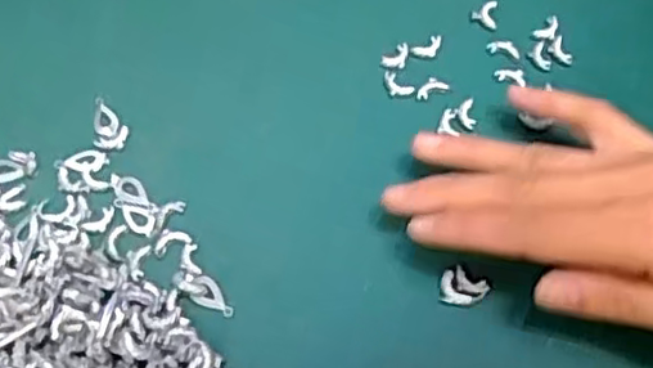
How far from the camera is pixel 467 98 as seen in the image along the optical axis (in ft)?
1.13

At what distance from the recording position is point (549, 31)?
0.36 metres

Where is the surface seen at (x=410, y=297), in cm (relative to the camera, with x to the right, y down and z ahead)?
(3.1, 4.1, 30.5)

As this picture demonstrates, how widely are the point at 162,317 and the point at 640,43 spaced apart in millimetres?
234

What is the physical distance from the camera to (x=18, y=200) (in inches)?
12.53

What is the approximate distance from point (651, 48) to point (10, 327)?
28.3 cm

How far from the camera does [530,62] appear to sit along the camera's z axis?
35.3cm

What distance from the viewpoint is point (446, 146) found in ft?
1.01

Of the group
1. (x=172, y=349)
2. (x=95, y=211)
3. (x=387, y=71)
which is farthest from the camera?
(x=387, y=71)

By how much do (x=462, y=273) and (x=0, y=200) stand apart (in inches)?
6.92

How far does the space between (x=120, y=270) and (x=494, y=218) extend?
135mm

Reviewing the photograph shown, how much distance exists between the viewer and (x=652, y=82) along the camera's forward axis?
1.168 feet

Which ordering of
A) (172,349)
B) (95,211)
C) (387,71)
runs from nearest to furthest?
(172,349) < (95,211) < (387,71)

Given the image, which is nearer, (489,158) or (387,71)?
(489,158)

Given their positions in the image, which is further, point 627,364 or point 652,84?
point 652,84

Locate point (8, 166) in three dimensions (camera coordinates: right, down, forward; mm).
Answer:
(-124, -7, 324)

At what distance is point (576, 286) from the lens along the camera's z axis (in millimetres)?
275

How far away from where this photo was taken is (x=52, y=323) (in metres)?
0.29

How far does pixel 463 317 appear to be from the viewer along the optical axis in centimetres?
30.3

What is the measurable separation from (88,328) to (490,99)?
182mm

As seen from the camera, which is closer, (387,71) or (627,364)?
(627,364)

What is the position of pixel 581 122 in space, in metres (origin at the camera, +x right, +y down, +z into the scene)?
(0.095, -0.023, 0.309)

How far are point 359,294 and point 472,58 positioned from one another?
0.12 metres
